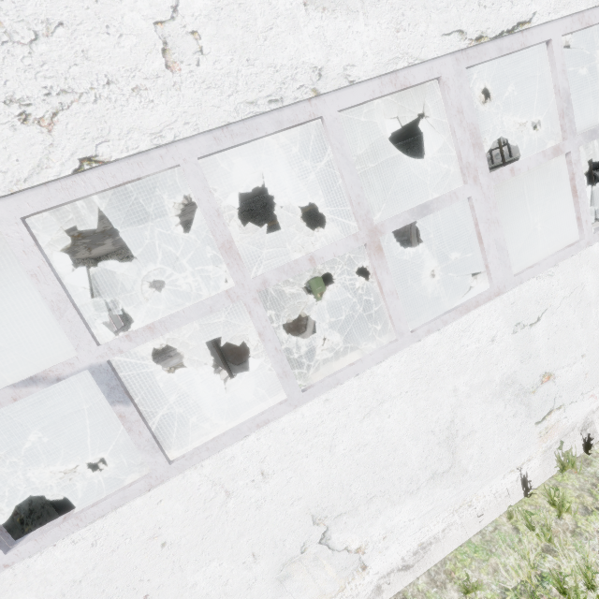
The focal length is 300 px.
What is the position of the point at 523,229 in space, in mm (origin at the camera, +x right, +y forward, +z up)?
(10426, 13930, 3243)

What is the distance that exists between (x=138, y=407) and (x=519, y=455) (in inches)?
175

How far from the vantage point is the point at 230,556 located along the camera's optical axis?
9.30 ft

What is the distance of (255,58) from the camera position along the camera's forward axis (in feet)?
7.77

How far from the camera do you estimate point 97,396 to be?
7988mm

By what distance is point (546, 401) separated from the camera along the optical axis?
3787mm

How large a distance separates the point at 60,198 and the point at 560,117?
197 inches

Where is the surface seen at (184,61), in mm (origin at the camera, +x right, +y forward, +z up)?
(-855, 2234, 1777)

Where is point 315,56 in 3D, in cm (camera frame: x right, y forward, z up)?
(14, 249, 202)

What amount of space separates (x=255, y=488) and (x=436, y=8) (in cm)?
473

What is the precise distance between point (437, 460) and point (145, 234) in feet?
58.3

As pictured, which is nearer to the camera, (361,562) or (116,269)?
(361,562)

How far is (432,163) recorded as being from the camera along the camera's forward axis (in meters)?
23.5

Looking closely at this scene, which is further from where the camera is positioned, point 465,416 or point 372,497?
point 465,416

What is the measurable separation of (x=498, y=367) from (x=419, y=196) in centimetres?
844

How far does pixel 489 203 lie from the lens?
321cm

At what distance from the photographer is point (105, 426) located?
7.81m

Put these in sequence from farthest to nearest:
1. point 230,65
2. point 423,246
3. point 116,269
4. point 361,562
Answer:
1. point 116,269
2. point 423,246
3. point 361,562
4. point 230,65

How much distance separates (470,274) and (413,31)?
967 cm

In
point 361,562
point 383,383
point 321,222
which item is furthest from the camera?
point 321,222

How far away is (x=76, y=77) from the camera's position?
2066mm

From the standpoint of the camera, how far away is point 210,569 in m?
2.79

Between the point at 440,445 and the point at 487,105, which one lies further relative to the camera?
the point at 487,105
